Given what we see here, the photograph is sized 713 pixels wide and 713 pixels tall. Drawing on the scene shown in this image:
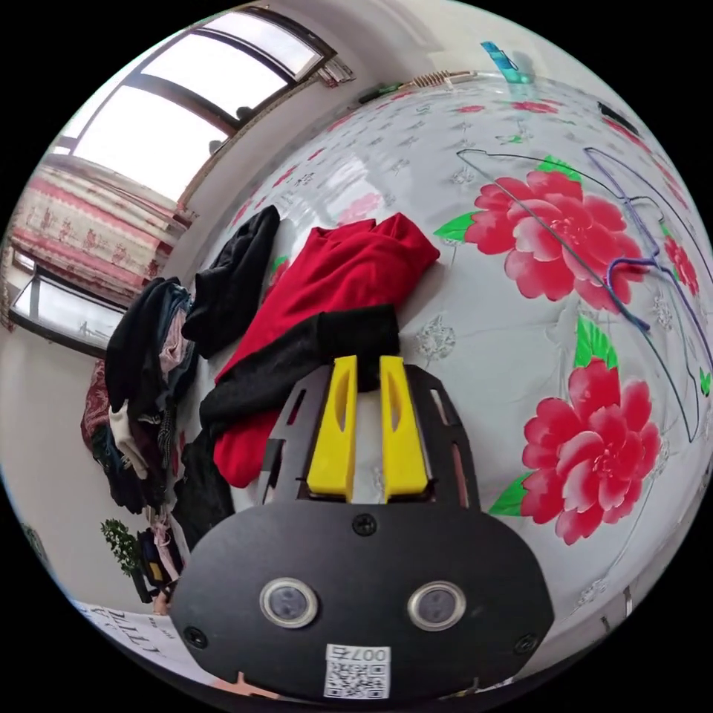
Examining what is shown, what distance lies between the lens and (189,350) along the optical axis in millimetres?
512
